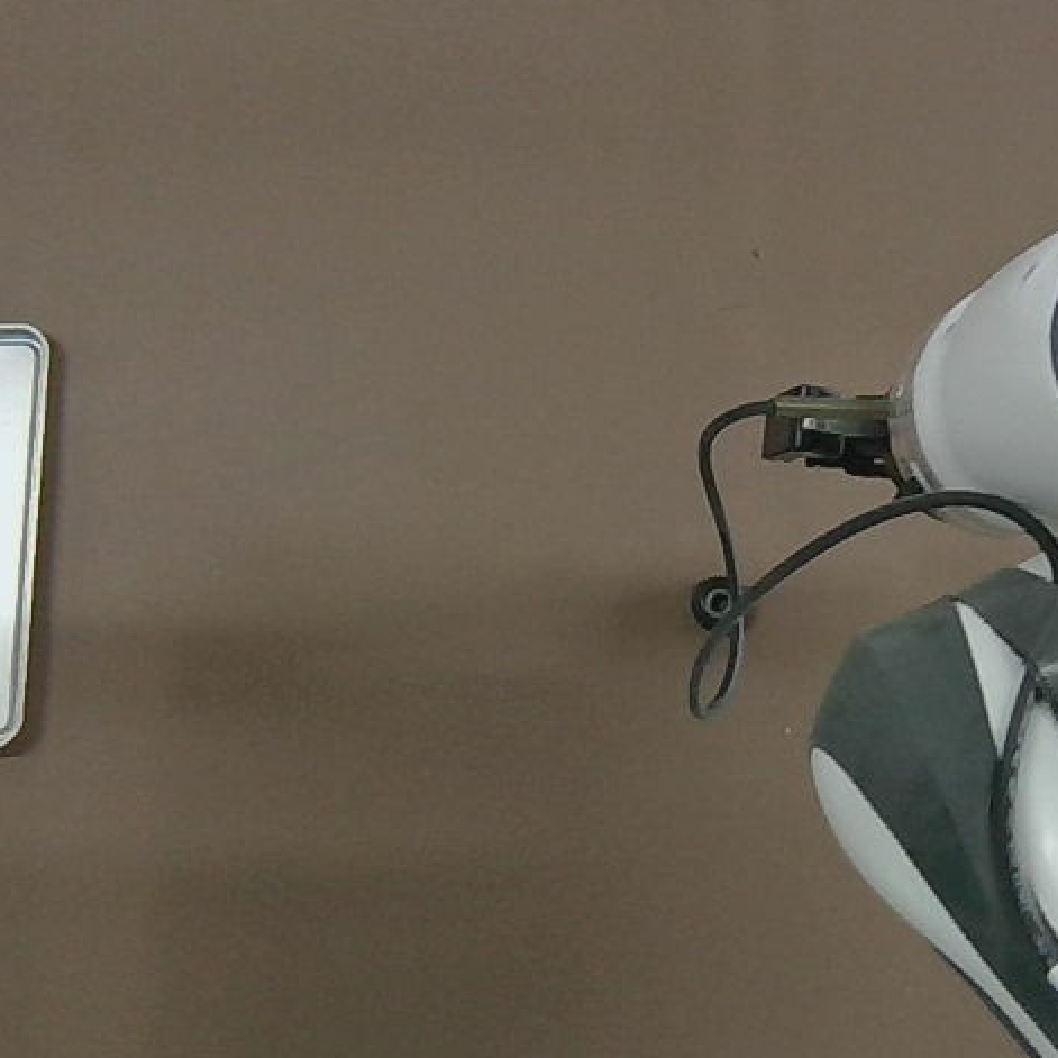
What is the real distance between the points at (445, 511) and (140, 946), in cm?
29.2
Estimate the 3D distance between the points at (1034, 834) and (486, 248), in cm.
59.0
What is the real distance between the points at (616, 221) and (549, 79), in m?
0.101
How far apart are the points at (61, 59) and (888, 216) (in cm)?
50.3
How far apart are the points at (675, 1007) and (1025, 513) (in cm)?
44.8
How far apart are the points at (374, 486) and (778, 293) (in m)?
0.259
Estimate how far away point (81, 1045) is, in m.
0.830
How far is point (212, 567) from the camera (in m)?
0.879
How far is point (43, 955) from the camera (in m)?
0.835
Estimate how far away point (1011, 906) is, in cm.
41.2
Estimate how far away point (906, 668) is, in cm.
43.9
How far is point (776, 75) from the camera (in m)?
0.922
